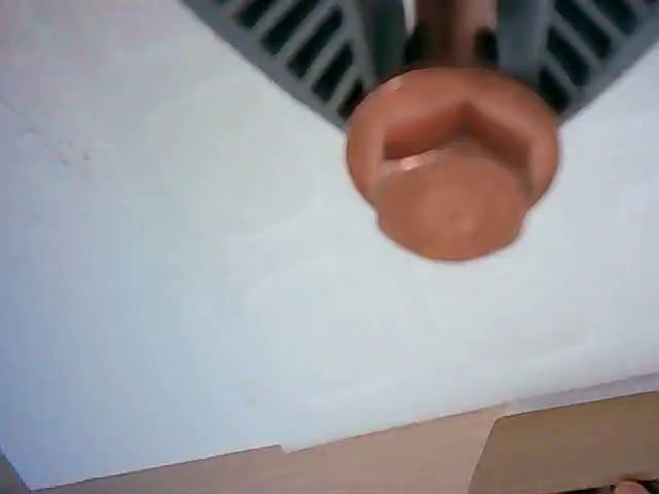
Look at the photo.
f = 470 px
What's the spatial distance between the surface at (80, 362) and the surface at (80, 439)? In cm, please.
approximately 3.6 cm

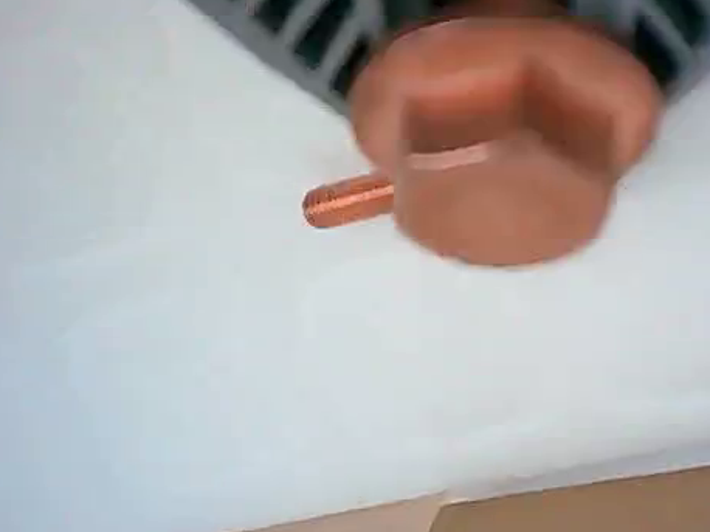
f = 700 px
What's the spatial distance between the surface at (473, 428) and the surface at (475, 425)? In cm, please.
approximately 0.1 cm

